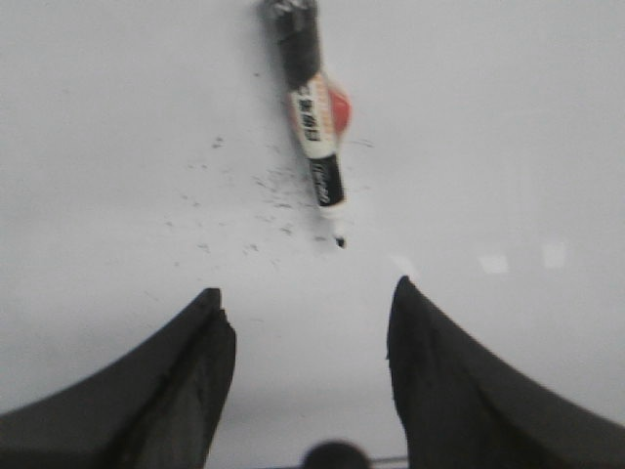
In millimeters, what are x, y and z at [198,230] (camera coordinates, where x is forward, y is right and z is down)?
(278, -66, 10)

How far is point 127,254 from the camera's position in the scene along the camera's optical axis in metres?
0.286

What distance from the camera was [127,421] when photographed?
0.209ft

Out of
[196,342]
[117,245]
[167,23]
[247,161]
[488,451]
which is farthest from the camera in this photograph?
[117,245]

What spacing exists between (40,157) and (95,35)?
2.92 inches

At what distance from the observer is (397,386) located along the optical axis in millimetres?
117

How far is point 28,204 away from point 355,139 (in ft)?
0.604

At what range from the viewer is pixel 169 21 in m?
0.223

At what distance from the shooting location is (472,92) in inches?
9.44

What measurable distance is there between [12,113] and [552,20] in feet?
0.870

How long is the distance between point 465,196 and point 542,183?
42 mm

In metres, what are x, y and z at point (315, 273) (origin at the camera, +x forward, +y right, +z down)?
(0.294, 0.002, 0.037)

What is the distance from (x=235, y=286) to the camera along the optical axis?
0.980 feet

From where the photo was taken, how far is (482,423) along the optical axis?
0.074 metres

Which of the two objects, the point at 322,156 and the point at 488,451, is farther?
the point at 322,156

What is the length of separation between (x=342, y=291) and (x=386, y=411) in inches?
4.63

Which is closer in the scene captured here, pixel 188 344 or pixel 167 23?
pixel 188 344

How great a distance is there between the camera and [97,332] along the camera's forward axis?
0.315 meters

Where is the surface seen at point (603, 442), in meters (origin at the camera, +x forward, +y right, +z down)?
(0.062, 0.037, 0.030)

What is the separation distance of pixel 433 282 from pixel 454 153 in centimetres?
8.6

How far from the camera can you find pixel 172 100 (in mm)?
241

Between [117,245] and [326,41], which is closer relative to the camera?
[326,41]

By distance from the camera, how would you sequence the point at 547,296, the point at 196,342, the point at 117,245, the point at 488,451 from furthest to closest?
the point at 547,296 → the point at 117,245 → the point at 196,342 → the point at 488,451
